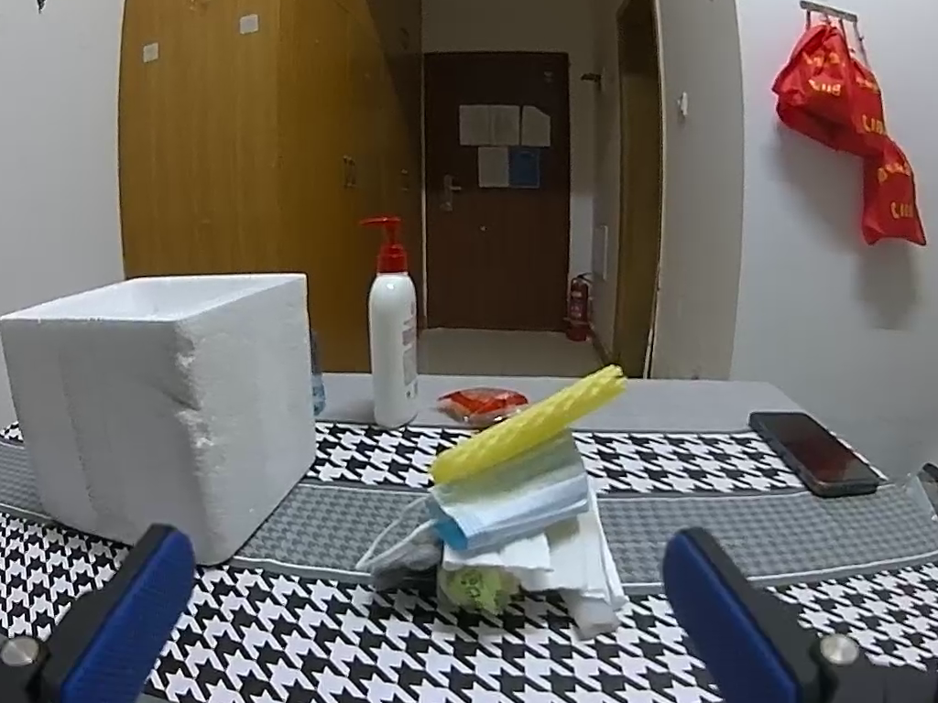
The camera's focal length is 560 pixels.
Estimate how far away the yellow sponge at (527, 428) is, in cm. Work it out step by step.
Actual span ≈ 11.9 cm
Opposite edges: (433, 477), (624, 379)
Span in the image = √((624 - 433)² + (477 - 379)²) = 215 px
Depth = focal length · actual span / span in the image = 560 · 11.9 / 215 = 31.0 cm
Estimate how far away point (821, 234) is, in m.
1.21
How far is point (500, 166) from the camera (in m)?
3.81
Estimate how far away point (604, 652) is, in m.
0.25
